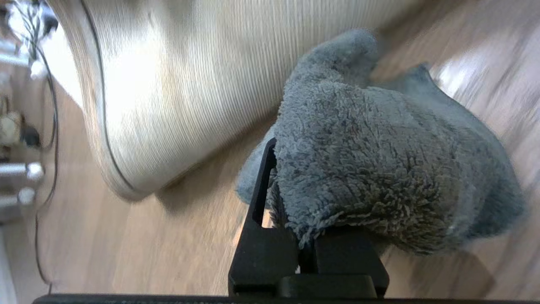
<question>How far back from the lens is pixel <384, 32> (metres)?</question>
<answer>0.212 metres</answer>
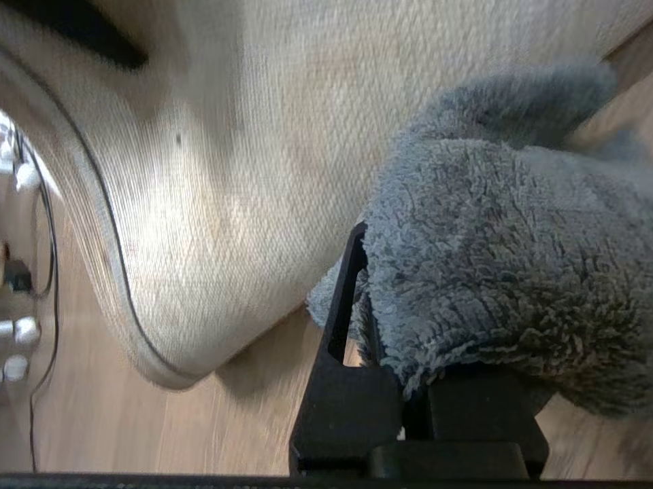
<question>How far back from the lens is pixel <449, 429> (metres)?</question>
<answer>0.072 metres</answer>
